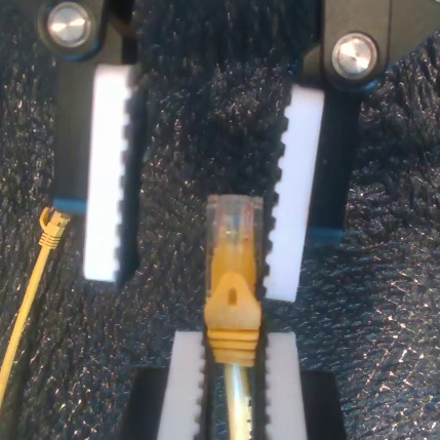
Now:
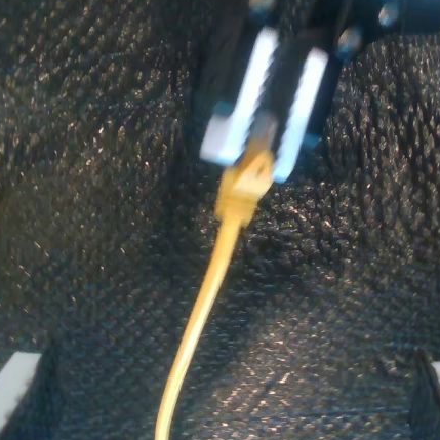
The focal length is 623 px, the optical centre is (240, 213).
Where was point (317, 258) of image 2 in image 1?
[413, 219]
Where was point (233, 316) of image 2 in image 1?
[331, 298]
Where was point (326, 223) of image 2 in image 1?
[416, 178]
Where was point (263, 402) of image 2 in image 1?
[382, 386]
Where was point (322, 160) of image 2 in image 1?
[400, 109]
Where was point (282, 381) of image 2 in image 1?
[400, 359]
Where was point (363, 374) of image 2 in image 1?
out of view
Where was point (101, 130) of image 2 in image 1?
[158, 127]
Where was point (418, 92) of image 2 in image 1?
out of view
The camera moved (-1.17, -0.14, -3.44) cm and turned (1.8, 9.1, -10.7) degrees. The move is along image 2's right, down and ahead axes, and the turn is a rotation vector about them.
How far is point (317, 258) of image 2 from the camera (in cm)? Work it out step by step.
Match in image 1: (413, 219)
Lens distortion: small
Without the rotation = (413, 219) rotated by (-1.8, -9.1, 10.7) degrees = (305, 260)
Shift in x = 305 − 317 = -12 px
Pixels from centre = 305 − 240 = 65 px
Depth = (focal length × move right − pixels from centre × move ahead) / shift = (623 × (-1.17) − 65 × (-3.44)) / (-12) = (-728.91 − (-223.6)) / (-12) = -505.31 / (-12) = 42.1 cm
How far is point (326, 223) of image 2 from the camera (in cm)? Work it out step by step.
Match in image 1: (416, 178)
Lens distortion: small
Without the rotation = (416, 178) rotated by (-1.8, -9.1, 10.7) degrees = (315, 221)
Shift in x = 315 − 326 = -11 px
Pixels from centre = 315 − 240 = 75 px
Depth = (focal length × move right − pixels from centre × move ahead) / shift = (623 × (-1.17) − 75 × (-3.44)) / (-11) = (-728.91 − (-258)) / (-11) = -470.91 / (-11) = 42.8 cm
